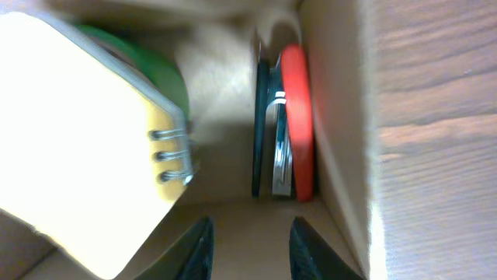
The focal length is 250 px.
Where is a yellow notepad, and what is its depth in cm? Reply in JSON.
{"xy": [88, 99], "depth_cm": 8.8}
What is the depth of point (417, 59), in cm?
17.0
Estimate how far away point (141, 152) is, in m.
0.09
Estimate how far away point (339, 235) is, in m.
0.13
